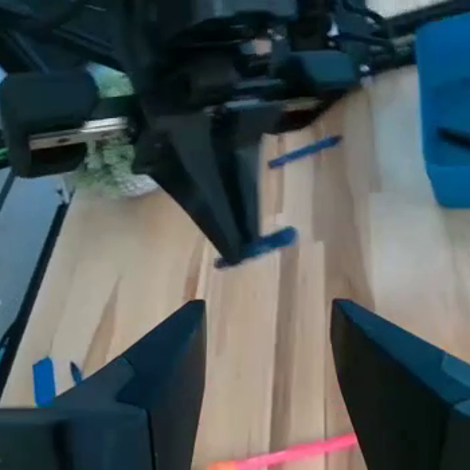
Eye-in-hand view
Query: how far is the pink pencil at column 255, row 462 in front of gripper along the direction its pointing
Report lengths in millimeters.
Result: 163 mm
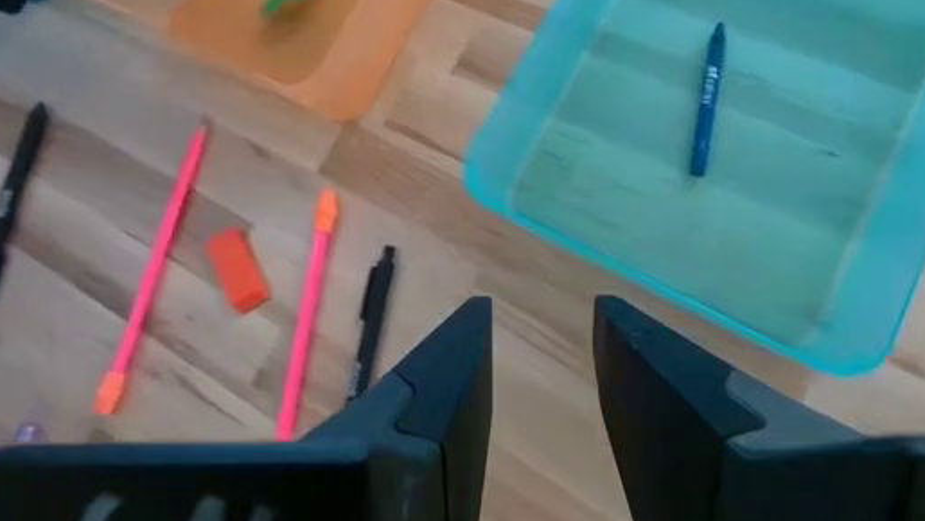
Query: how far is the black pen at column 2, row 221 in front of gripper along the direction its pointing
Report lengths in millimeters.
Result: 257 mm
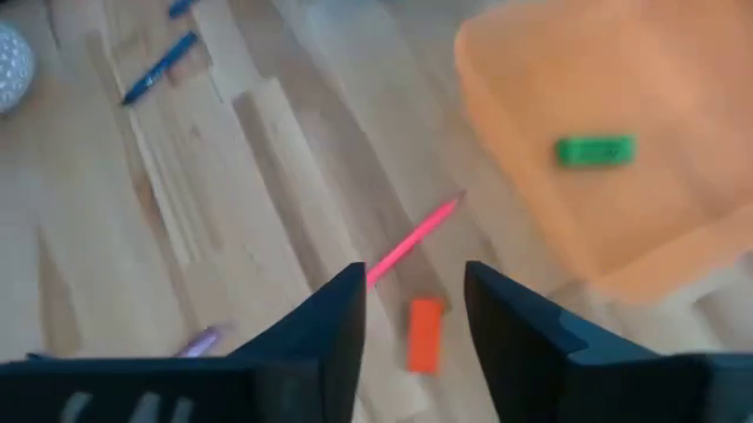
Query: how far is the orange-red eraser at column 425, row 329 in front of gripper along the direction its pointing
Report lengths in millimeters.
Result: 121 mm
